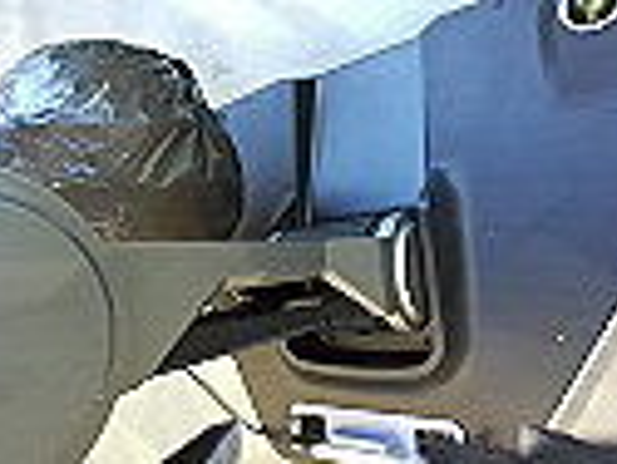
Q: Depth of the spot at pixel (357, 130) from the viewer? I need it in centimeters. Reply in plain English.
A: Seen from the camera, the spot at pixel (357, 130) lies at a depth of 57.2 cm.
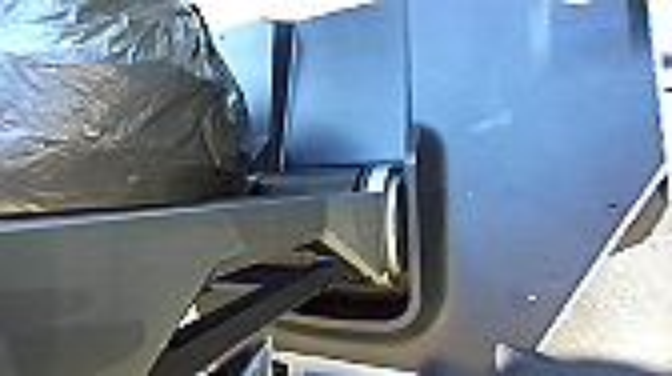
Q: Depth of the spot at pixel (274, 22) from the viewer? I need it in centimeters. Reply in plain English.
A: Seen from the camera, the spot at pixel (274, 22) lies at a depth of 54.2 cm.
